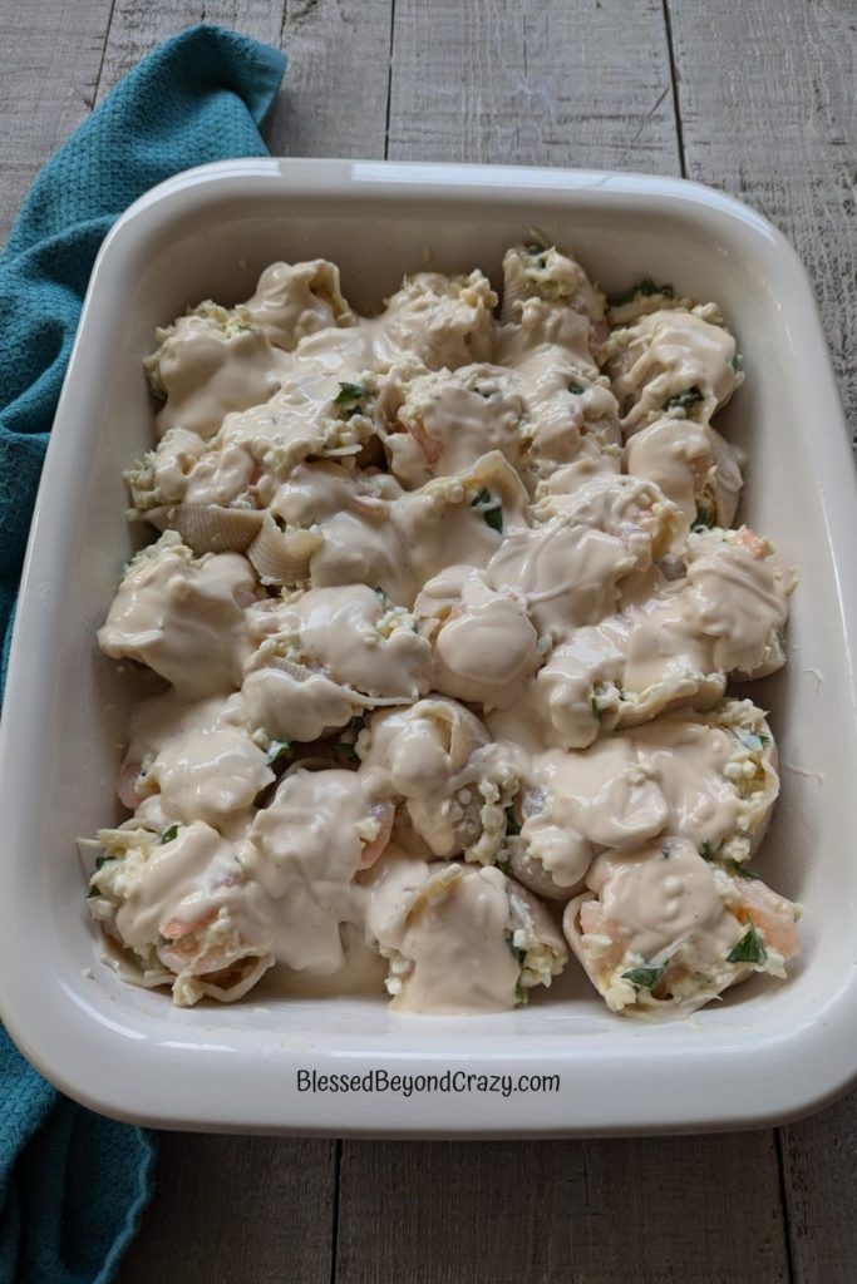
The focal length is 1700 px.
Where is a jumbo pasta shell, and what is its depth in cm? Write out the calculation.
Location: (210, 527)
Opposite edges: (147, 518), (257, 533)
Apparent size = √((257 - 147)² + (533 - 518)²) = 111 px
Physical size ≈ 3.9 cm
Depth = focal length · physical size / apparent size = 1700 · 3.9 / 111 = 59.7 cm
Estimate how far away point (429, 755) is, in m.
0.549
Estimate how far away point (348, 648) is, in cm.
56.2
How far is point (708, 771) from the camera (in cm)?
55.9
